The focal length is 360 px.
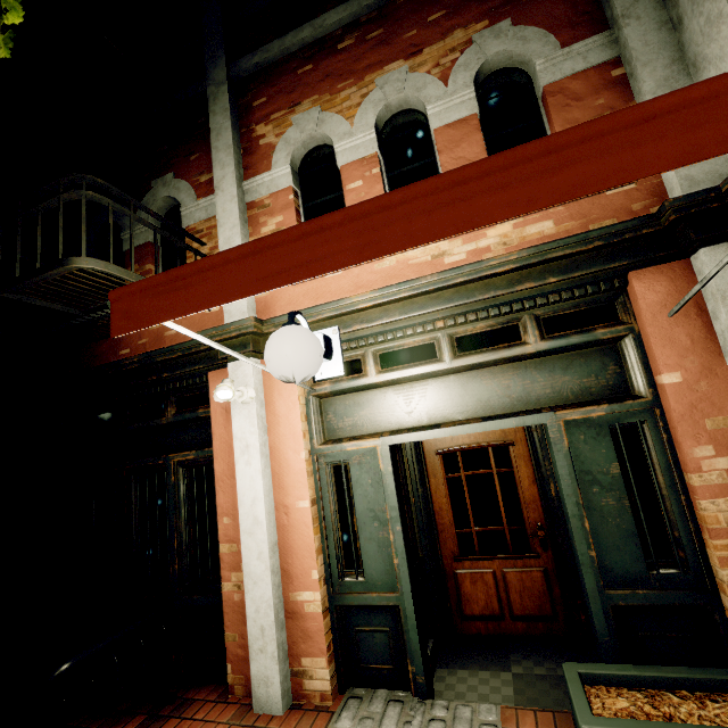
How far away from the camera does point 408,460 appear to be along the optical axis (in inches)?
166

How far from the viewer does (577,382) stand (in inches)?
117

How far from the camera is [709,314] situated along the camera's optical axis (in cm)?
259

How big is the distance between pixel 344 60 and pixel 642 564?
543cm

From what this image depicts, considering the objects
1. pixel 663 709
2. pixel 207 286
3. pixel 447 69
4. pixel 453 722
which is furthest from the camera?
pixel 447 69

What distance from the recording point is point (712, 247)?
2.51m

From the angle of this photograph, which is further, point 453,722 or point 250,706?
point 250,706

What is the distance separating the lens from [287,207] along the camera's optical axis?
155 inches

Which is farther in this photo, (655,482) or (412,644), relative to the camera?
(412,644)

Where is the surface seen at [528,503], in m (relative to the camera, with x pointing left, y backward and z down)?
(-1.77, -3.92, 1.50)

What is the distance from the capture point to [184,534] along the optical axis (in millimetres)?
4020

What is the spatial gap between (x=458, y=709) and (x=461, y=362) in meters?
2.71

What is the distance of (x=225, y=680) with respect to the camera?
361cm

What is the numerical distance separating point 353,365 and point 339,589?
208cm

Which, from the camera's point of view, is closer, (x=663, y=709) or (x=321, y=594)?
(x=663, y=709)

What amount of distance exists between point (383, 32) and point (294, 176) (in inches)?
68.7

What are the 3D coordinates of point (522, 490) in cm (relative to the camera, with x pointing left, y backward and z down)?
(-172, -394, 137)

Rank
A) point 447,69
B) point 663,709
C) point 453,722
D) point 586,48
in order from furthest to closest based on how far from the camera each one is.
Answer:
point 447,69
point 586,48
point 453,722
point 663,709

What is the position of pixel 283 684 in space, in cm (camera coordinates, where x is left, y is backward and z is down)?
(69, -312, 275)

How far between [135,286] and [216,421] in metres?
2.41

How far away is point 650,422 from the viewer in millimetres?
2766

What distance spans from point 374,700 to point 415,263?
12.3ft

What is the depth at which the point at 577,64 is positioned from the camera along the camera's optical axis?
312 cm
